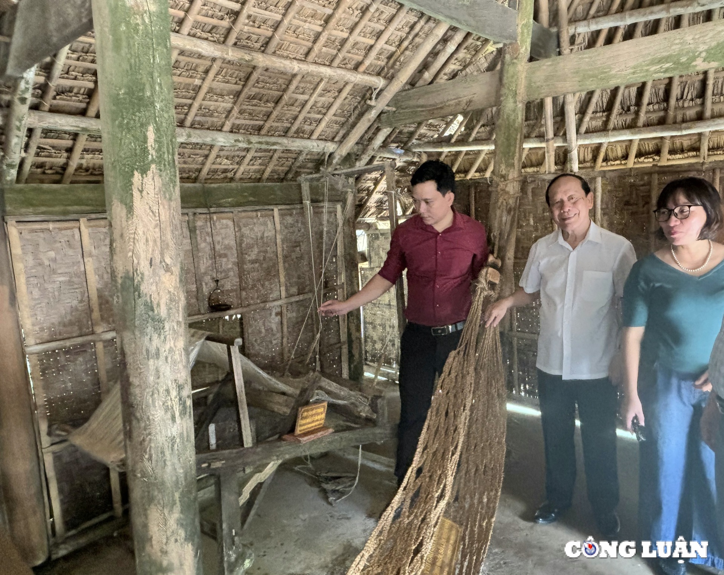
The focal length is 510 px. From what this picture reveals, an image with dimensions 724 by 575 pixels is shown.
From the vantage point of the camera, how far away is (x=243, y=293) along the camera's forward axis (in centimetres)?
341

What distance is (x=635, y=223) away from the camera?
3.41 m

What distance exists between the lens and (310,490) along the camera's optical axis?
9.63ft

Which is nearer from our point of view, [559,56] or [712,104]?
[559,56]

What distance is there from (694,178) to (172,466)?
185 cm

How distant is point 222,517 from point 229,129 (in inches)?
80.6

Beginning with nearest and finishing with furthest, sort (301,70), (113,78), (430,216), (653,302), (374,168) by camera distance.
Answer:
(113,78), (653,302), (430,216), (301,70), (374,168)

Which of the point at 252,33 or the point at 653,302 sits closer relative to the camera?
the point at 653,302

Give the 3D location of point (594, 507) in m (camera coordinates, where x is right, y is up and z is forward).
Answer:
(1.01, -0.96, 2.21)

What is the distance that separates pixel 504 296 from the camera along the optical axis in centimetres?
226

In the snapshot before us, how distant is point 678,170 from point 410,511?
2876 millimetres

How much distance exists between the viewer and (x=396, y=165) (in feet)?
14.5

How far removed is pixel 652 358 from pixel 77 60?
8.55 feet

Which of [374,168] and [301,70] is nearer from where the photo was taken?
[301,70]

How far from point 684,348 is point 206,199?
2640 mm

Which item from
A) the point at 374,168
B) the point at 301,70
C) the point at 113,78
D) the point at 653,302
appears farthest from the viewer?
the point at 374,168

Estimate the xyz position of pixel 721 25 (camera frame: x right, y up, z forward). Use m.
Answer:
(1.46, 1.07, 2.07)

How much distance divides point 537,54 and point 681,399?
2.48m

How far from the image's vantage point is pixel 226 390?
8.46 ft

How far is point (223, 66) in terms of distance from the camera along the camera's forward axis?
260 cm

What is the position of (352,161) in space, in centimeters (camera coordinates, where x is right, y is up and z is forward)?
(-7, 93, 373)

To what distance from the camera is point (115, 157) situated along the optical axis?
117 cm

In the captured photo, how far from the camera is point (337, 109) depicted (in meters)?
3.26
